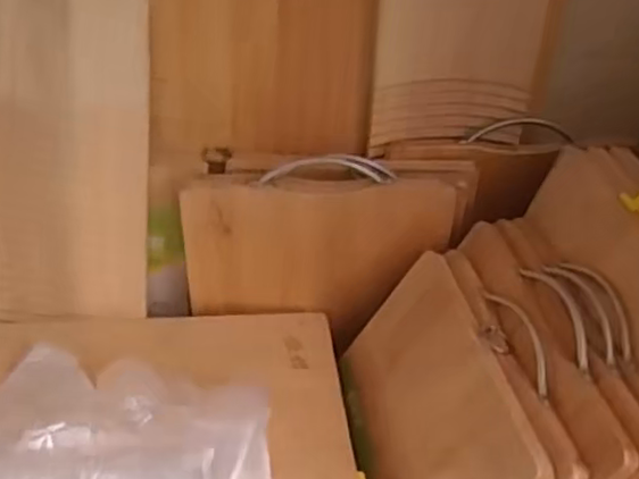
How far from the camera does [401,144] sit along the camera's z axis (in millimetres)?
750

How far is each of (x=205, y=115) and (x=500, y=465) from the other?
42.6cm

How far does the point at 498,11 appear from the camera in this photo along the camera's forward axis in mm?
697

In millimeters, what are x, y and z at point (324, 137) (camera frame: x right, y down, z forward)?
(5, -104, 765)

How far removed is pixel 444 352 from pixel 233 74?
0.331 m

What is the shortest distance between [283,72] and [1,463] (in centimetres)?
41.9

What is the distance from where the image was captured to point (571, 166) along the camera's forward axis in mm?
679

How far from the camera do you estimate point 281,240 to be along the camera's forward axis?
729mm

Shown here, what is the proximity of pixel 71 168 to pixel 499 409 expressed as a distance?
427 mm

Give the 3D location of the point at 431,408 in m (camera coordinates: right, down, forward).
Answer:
(0.095, 0.143, 0.638)

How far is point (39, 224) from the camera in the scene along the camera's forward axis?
70.6 cm

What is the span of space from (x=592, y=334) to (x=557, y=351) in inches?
1.19

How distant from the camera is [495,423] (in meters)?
0.563

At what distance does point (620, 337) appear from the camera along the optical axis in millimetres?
573

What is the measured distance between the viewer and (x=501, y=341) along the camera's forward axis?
616mm

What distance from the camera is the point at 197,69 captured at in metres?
0.716

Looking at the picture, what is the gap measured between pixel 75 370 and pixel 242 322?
0.174 meters

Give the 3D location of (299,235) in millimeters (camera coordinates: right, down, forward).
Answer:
(-19, -4, 727)

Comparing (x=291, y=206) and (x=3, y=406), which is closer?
(x=3, y=406)

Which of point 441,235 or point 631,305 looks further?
point 441,235

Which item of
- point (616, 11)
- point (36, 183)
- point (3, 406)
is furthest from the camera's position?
point (616, 11)

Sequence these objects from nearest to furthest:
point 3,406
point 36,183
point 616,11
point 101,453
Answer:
point 101,453 → point 3,406 → point 36,183 → point 616,11
